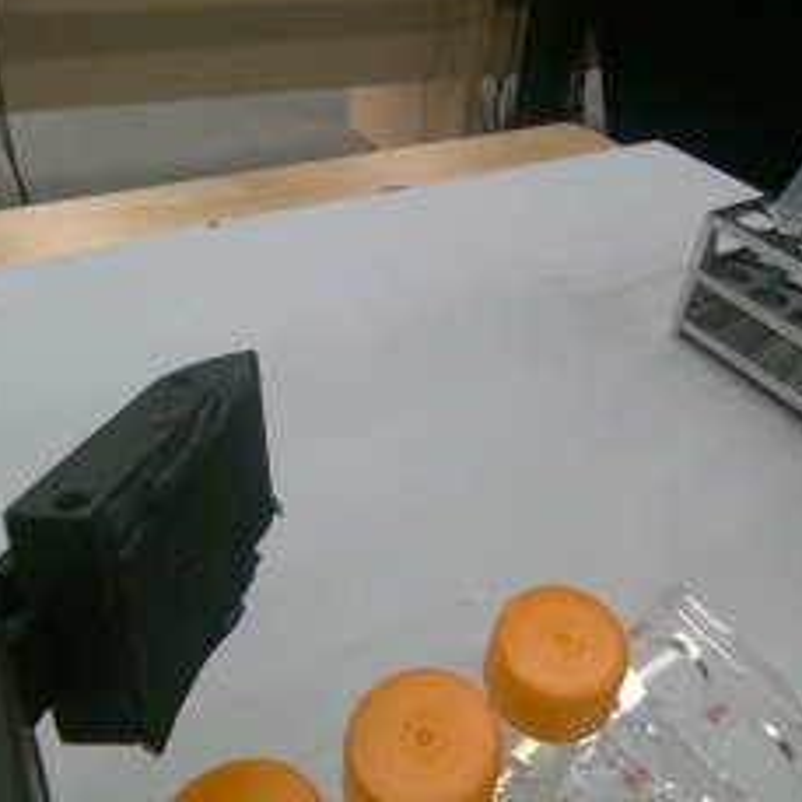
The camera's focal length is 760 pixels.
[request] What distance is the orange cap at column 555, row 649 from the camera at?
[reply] About 11.2 cm.
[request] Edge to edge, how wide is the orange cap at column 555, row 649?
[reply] Something like 1.9 cm.
